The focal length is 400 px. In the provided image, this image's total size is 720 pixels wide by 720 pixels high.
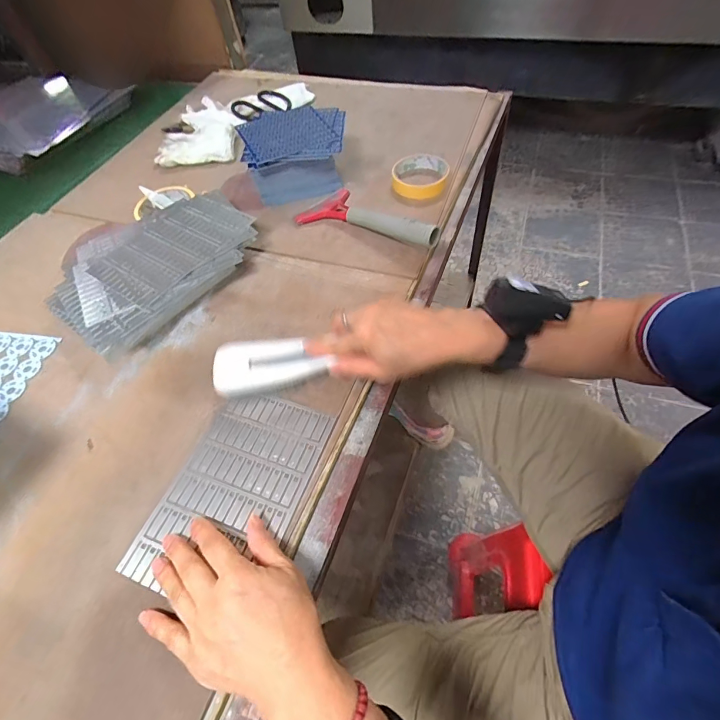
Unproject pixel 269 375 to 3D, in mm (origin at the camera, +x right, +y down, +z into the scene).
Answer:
(-91, 15, 397)

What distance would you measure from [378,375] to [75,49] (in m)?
1.333

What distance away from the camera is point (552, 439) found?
470mm

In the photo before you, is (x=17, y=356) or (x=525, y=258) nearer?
(x=17, y=356)

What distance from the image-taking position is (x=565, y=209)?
1.711 metres

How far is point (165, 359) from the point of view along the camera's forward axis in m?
0.456

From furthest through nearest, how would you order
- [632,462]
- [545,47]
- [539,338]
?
[545,47]
[632,462]
[539,338]

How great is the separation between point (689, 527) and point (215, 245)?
0.535 metres

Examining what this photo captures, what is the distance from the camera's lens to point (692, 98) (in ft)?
4.892

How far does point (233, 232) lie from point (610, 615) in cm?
55.2

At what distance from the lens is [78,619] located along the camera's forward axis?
12.44 inches

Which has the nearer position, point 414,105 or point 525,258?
point 414,105

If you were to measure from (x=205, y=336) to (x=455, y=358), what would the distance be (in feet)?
0.966

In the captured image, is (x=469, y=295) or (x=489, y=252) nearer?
(x=469, y=295)

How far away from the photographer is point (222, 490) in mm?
364

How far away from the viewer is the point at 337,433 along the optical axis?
388mm

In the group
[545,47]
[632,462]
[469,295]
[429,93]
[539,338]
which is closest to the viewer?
[539,338]

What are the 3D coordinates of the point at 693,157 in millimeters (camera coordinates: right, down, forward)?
(1553, -944, 1842)

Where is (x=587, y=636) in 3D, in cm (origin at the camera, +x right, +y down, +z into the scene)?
(18.5, 22.6, 32.2)

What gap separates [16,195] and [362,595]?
1024 mm

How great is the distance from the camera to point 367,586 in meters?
0.738

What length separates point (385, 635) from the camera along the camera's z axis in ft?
1.632

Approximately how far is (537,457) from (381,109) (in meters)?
0.714
